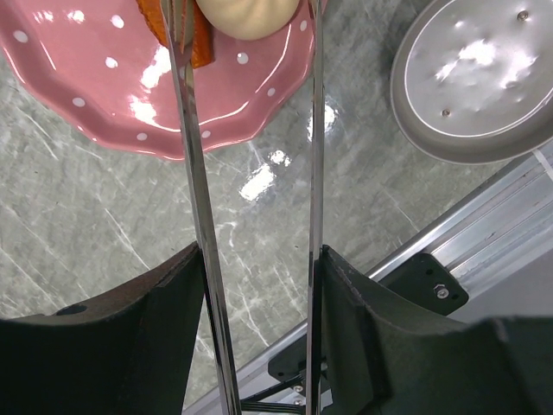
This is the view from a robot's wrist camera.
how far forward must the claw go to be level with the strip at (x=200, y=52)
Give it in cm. 11.5 centimeters.
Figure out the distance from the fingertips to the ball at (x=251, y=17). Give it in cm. 12.1 centimeters.
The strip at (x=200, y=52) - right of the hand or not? No.
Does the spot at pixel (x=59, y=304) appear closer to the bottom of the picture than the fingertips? Yes.
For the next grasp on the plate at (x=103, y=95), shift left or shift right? Left.
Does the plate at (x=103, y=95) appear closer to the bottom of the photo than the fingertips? No.
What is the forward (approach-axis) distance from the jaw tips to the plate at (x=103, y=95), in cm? 11.5 centimeters.
